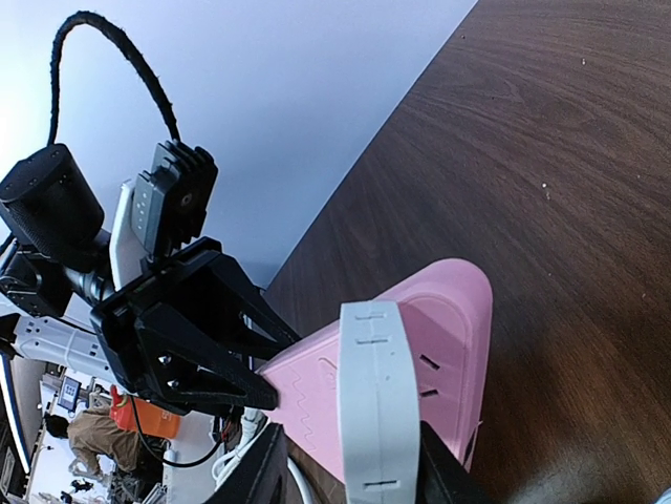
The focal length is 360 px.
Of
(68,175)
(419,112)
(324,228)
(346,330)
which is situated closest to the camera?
(346,330)

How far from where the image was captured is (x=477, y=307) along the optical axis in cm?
10.5

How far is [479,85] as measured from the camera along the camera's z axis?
11.87 inches

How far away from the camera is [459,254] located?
24.8cm

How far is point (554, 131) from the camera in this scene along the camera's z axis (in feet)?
0.686

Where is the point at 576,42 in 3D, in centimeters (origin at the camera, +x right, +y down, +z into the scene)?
(19.0, -16.6, 20.9)

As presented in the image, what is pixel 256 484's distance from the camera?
61 mm

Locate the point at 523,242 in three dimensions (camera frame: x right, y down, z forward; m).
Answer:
(0.115, -0.005, 0.204)

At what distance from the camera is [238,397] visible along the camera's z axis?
0.555 feet

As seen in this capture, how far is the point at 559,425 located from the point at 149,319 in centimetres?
21.0

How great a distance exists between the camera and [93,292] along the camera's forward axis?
19.6 centimetres

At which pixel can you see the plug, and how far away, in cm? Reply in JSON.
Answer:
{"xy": [377, 410], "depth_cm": 7.3}

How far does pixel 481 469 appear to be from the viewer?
6.32 inches

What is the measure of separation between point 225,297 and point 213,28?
0.381 m

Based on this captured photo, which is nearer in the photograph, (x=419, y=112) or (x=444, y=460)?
(x=444, y=460)

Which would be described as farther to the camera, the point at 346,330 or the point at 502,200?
the point at 502,200

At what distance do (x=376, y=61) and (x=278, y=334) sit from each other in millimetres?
378

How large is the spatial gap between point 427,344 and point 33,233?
230 mm
